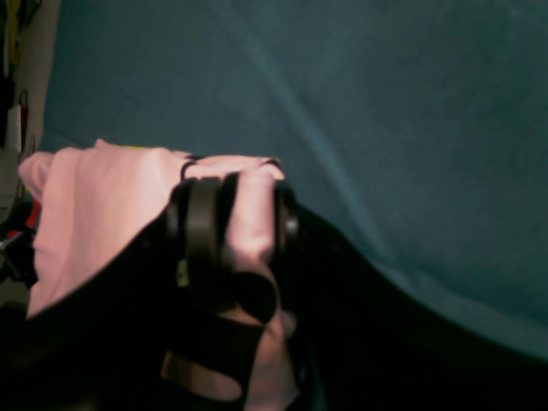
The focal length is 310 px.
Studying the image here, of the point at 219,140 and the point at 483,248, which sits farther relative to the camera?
the point at 219,140

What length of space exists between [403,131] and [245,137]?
6.8 centimetres

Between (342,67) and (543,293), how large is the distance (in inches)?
3.30

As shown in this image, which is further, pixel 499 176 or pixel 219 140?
pixel 219 140

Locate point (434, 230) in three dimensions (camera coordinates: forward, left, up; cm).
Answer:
(9.0, -4.3, -0.7)

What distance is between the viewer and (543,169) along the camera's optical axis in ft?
0.251

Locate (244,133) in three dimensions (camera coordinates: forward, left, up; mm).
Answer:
(141, 14, 33)

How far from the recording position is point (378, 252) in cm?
10.0

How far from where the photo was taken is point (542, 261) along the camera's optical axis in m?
0.076

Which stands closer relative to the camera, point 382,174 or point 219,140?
point 382,174

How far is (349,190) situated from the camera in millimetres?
106

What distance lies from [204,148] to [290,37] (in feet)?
0.216

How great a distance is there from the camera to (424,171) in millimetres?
92

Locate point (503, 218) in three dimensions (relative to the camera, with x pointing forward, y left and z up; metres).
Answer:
(0.081, -0.055, -0.003)

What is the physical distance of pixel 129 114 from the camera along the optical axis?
8.91 inches

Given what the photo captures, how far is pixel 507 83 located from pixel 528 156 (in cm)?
1.9

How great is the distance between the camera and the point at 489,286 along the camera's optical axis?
0.082 metres

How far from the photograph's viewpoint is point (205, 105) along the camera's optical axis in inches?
6.37

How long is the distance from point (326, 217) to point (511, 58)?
64 mm

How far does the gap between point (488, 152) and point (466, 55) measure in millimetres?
27

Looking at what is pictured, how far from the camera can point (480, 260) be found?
8.3cm
